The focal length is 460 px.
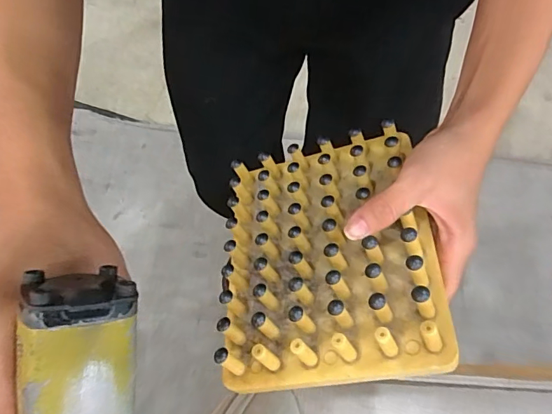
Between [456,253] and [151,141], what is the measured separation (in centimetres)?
106.9

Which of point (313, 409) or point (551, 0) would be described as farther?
point (313, 409)

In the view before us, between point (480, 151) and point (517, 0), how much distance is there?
0.125m

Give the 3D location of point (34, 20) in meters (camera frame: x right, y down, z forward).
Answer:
(-0.153, -0.119, 0.290)

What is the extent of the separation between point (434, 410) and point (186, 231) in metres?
0.889

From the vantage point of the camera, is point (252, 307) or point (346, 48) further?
point (346, 48)

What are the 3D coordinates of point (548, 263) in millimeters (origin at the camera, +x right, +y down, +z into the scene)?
(696, 145, 1168)

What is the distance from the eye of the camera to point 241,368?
0.327 meters

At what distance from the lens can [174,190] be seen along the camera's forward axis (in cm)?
122.4

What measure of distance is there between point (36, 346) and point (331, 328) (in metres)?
0.199

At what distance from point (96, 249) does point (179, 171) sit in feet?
3.369

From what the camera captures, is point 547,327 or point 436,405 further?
point 547,327

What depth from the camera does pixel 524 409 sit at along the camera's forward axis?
395 mm

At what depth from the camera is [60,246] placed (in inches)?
8.86

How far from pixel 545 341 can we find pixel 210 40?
1004 mm

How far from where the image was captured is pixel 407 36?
471mm

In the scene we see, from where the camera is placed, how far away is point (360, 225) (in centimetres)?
31.4

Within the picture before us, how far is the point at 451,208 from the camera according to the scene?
31.7cm

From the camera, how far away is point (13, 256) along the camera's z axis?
0.694ft

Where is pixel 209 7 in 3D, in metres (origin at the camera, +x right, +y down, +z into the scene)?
(-0.075, -0.226, 0.517)

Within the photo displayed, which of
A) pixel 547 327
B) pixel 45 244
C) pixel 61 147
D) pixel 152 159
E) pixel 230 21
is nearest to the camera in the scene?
pixel 45 244

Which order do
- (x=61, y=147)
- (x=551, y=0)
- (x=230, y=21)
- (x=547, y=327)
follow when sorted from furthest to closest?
(x=547, y=327) → (x=230, y=21) → (x=551, y=0) → (x=61, y=147)

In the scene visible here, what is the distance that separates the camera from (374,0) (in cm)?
46.7
